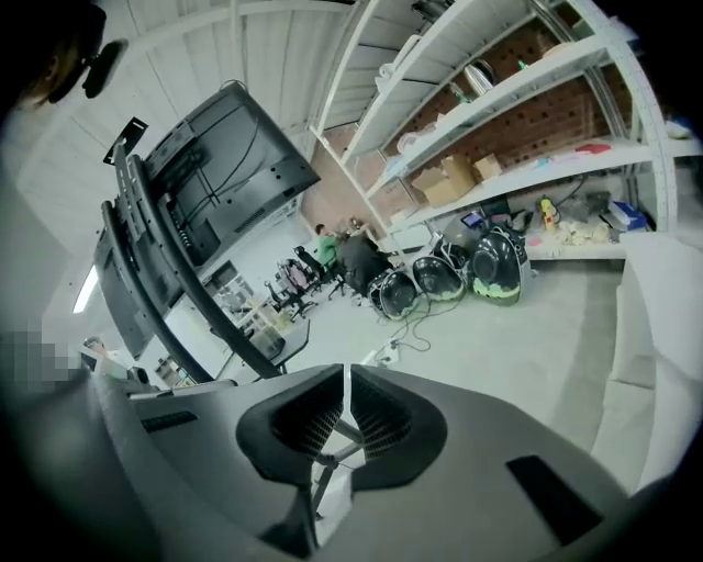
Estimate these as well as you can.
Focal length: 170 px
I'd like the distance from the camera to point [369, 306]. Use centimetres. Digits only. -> 186
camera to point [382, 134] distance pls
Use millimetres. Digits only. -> 1294
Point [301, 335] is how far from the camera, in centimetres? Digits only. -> 55
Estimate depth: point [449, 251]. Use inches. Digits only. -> 41
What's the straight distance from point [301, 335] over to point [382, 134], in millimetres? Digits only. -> 1843
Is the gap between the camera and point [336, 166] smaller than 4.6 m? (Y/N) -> Y.
